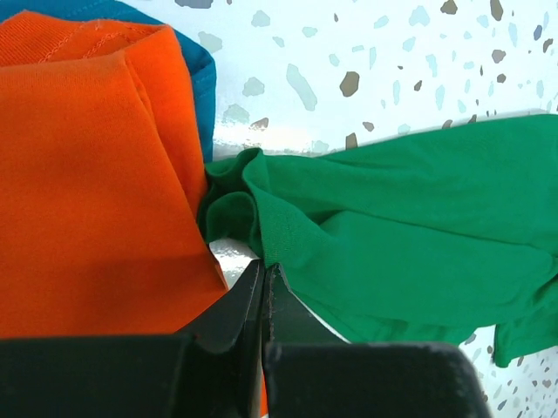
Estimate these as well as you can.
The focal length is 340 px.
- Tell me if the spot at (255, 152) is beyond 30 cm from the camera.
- Nope.
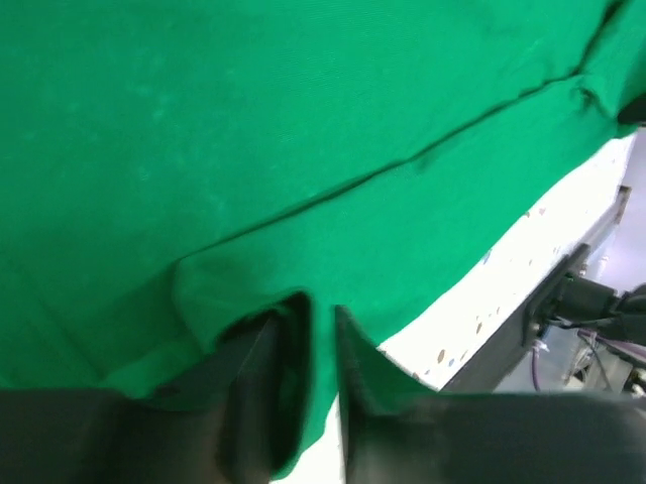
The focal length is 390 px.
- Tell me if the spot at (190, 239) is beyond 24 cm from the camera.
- Nope.
